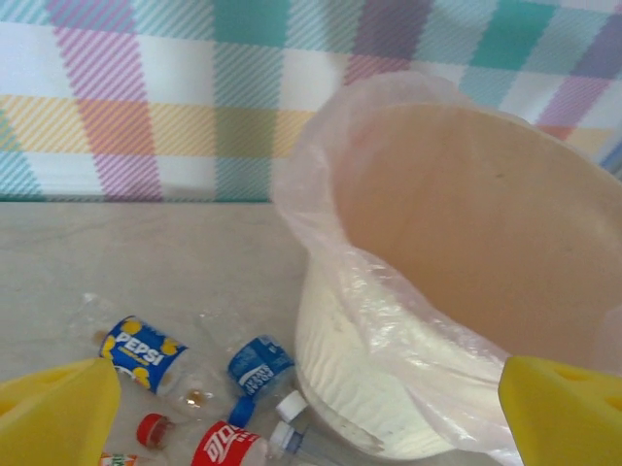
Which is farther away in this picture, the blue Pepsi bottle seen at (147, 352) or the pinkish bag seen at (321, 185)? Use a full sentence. As for the blue Pepsi bottle seen at (147, 352) and the pinkish bag seen at (321, 185), the farther away is the blue Pepsi bottle.
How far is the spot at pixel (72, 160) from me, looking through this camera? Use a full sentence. In camera coordinates, the spot at pixel (72, 160) has a depth of 54.8 cm.
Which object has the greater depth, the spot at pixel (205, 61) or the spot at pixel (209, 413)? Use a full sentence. Of the spot at pixel (205, 61) and the spot at pixel (209, 413), the one with the larger depth is the spot at pixel (205, 61).
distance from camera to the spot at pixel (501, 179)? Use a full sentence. The spot at pixel (501, 179) sits 38.2 cm from the camera.
